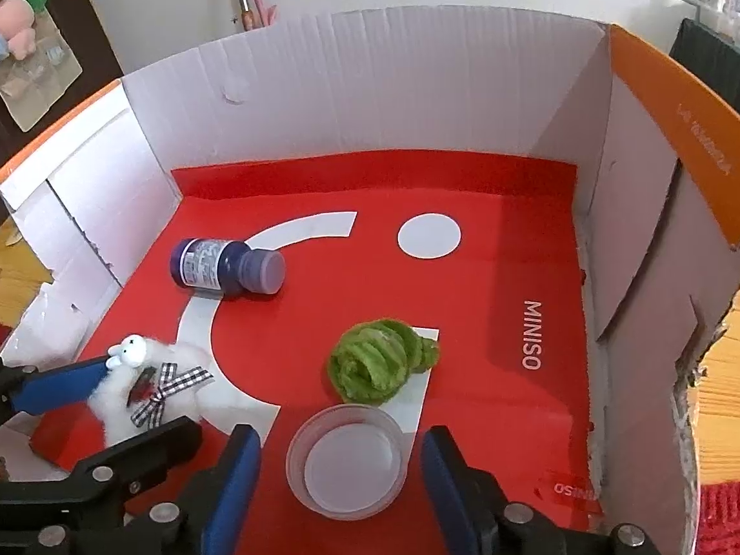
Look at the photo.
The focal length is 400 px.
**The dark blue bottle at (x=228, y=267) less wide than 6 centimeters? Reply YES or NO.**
YES

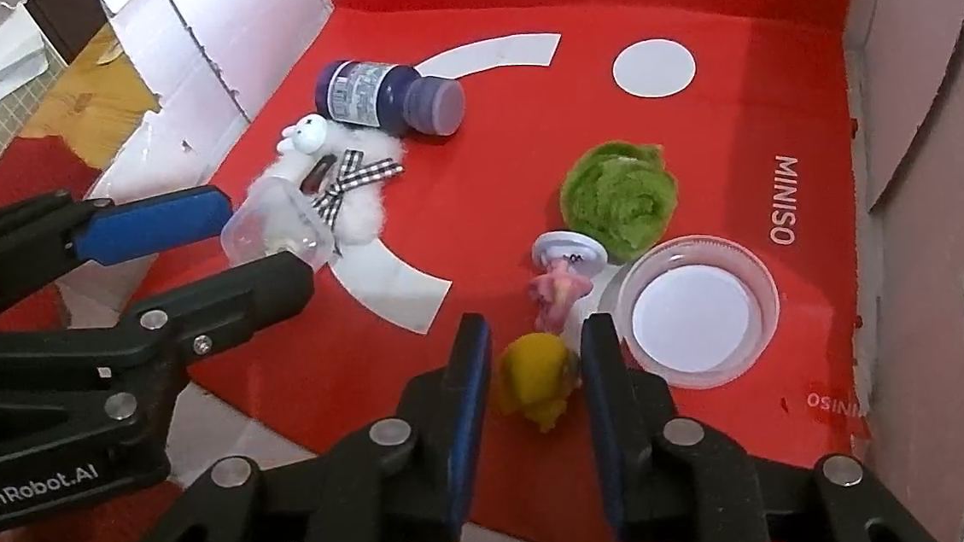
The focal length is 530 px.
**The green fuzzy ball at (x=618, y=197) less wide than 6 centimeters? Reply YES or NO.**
YES

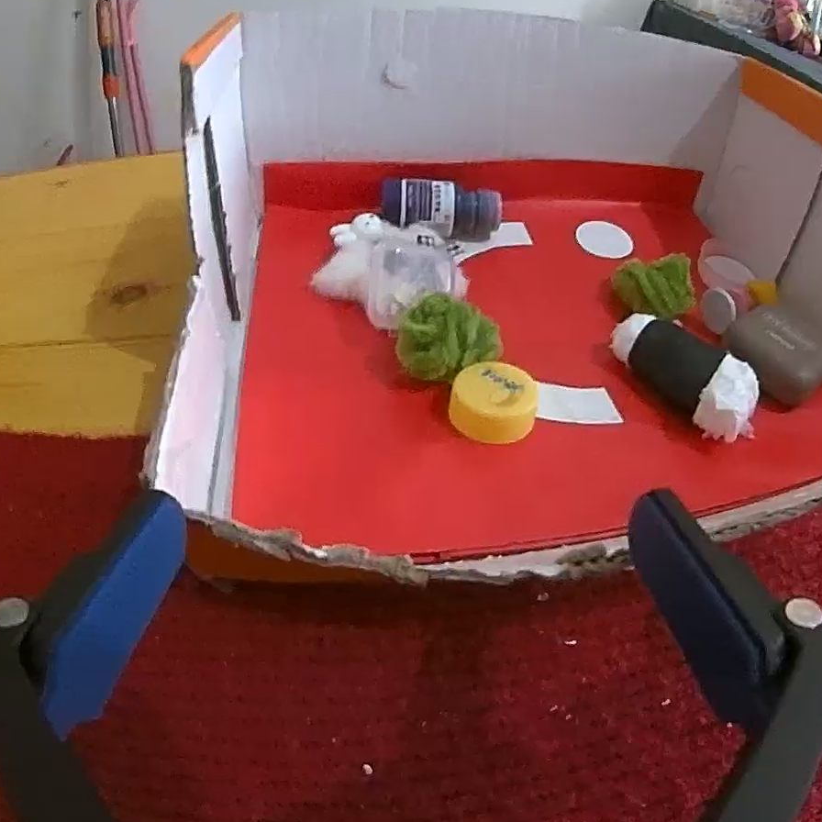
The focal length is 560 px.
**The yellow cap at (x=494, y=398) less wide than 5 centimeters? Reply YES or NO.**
YES

